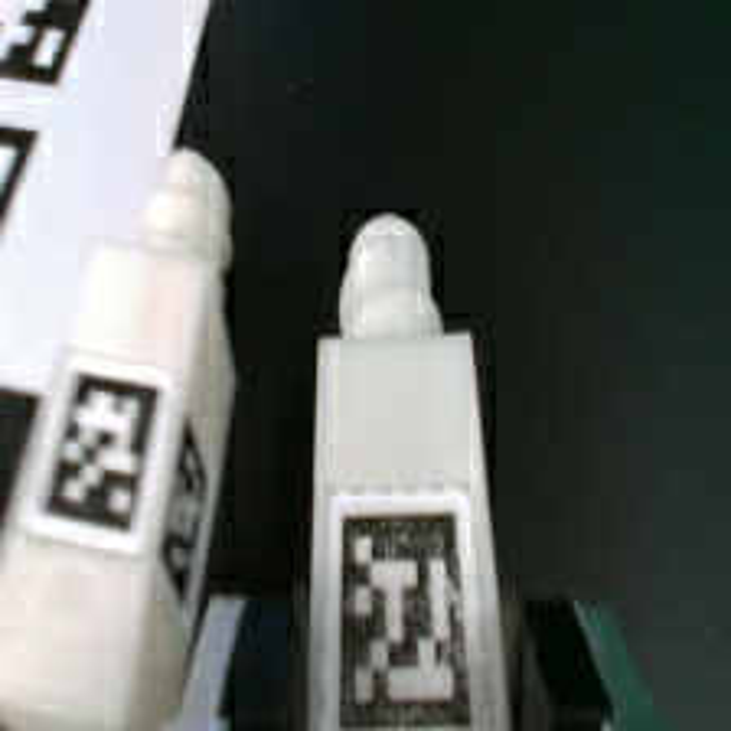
How much distance lies between point (579,279) and point (677,438), point to point?
A) 0.060 metres
B) 0.039 metres
Answer: B) 0.039 metres
Give me the depth of point (523,569).
A) 0.273 metres
B) 0.551 metres
C) 0.135 metres
Answer: C) 0.135 metres
Please give distance of point (311,429) from point (27,148).
A) 0.117 metres
B) 0.327 metres
C) 0.070 metres
D) 0.196 metres
Answer: A) 0.117 metres
For point (553,76) and point (677,438), which is farther from the camera?
A) point (677,438)
B) point (553,76)
Answer: B) point (553,76)
Is point (27,148) set back farther from the camera than point (615,553)?
A) No
B) Yes
Answer: B) Yes
